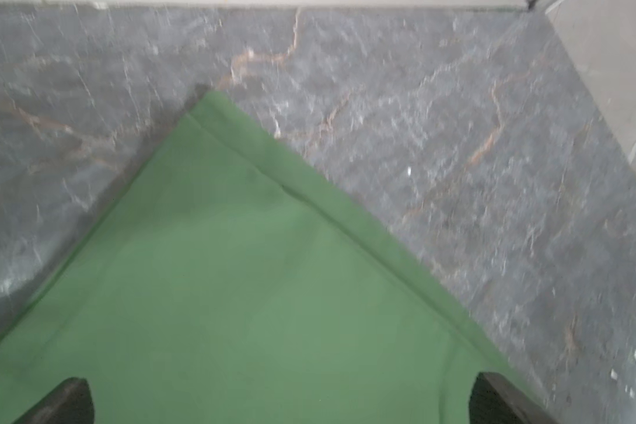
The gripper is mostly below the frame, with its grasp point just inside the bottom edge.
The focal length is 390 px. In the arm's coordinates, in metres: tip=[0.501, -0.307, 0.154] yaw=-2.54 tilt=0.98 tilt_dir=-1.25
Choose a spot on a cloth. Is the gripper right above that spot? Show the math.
Cloth: at (273, 350)
Spot straight below the gripper: (183, 396)
Gap right in the image ≈ 0.051 m
Gap up in the image ≈ 0.023 m
Image right, in the arm's axes = (cos(yaw), sin(yaw)) = (cos(-2.54), sin(-2.54)) = (-0.824, -0.566)
Image up, in the arm's axes = (-sin(yaw), cos(yaw)) = (0.566, -0.824)
Move = gap right × image right + gap up × image up = 0.051 × (-0.824, -0.566) + 0.023 × (0.566, -0.824) = (-0.029, -0.048) m
Target = tip + move = (0.501, -0.307) + (-0.029, -0.048) = (0.472, -0.355) m
Distance to move = √((-0.029)² + (-0.048)²) = 0.056 m
Lined up (within 0.02 m)? 0.056 ≥ 0.02, so no
